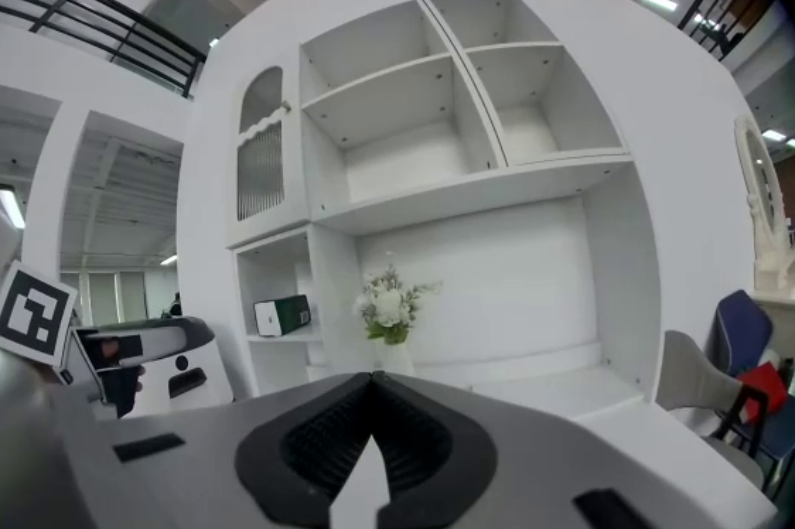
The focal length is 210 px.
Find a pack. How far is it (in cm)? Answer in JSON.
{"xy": [280, 316], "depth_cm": 48.1}
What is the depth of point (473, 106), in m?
0.346
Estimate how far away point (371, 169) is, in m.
0.651
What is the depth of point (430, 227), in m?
0.596
